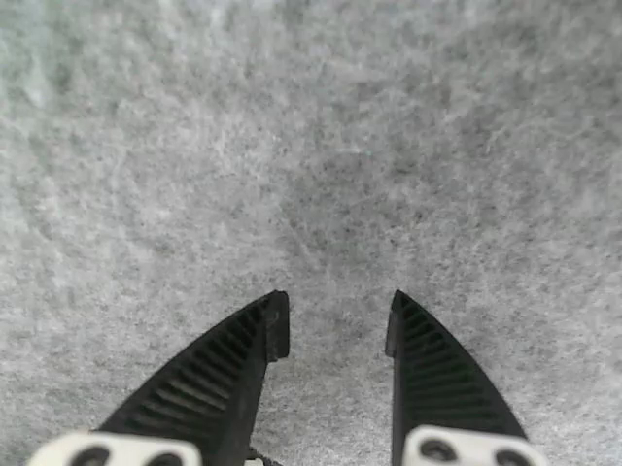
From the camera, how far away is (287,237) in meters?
0.120

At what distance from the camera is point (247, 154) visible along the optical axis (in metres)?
0.110

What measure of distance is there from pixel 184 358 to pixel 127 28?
0.241 feet

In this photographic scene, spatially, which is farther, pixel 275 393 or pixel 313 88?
pixel 275 393

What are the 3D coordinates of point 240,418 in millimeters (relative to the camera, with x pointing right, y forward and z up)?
(-16, 87, -37)

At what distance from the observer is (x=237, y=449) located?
3.33 inches

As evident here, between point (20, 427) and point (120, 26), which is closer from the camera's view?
point (120, 26)

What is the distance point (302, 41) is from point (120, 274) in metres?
0.084

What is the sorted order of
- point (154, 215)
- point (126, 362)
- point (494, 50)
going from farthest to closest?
point (126, 362) → point (154, 215) → point (494, 50)

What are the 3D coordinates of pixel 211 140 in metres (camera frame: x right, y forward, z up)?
(-0.027, 0.108, 0.023)

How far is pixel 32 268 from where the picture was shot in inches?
5.10

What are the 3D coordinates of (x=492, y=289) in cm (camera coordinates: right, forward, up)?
(4.9, 12.5, -1.6)

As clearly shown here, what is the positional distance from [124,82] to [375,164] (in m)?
0.063

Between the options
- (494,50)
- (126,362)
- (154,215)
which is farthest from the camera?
(126,362)

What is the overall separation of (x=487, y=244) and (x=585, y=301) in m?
0.035

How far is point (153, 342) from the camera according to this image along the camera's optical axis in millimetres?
141

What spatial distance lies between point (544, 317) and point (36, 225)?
147 mm

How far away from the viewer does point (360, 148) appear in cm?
10.7

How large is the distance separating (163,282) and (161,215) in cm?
2.3

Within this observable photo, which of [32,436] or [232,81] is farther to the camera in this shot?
[32,436]

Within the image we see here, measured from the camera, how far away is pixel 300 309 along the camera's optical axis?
13.1 cm

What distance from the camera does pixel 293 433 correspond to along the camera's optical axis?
0.155 meters

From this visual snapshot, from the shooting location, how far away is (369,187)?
0.368 ft
